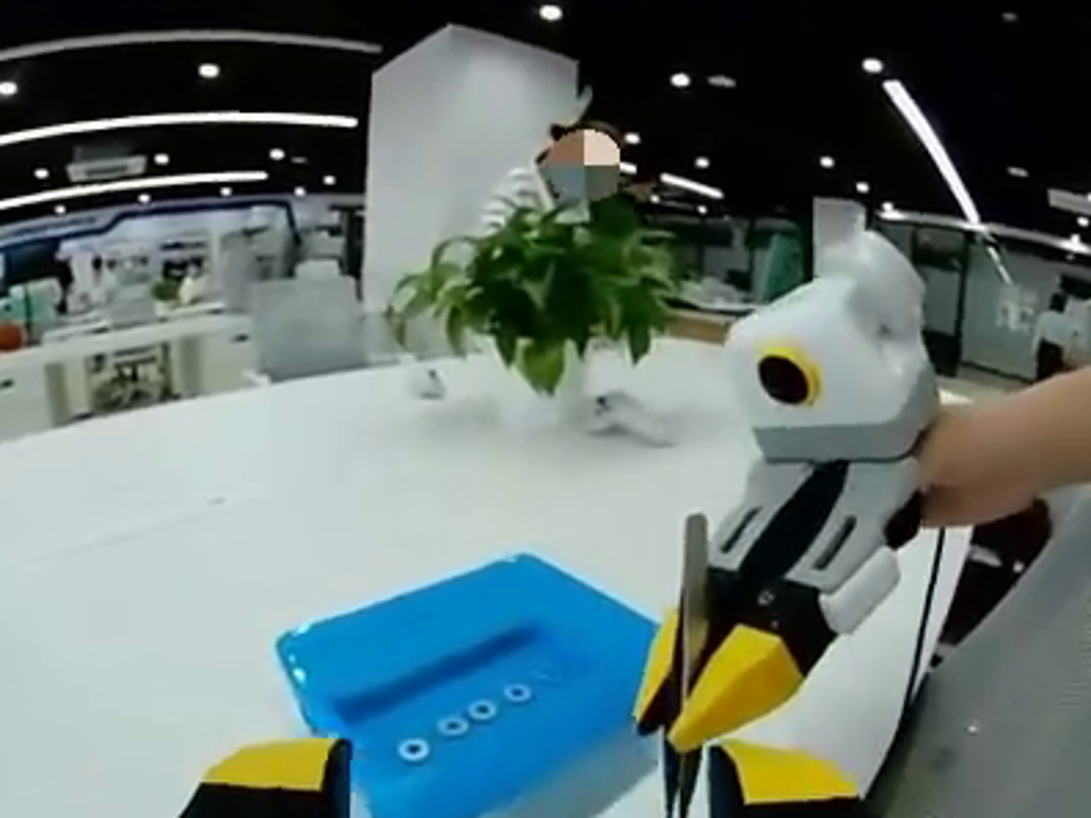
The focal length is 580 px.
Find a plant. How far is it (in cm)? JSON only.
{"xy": [555, 282], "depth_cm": 69.3}
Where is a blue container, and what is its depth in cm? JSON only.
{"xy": [469, 684], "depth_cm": 31.2}
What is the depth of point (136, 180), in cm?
376.9
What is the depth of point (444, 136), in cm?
282.9
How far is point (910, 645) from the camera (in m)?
0.335
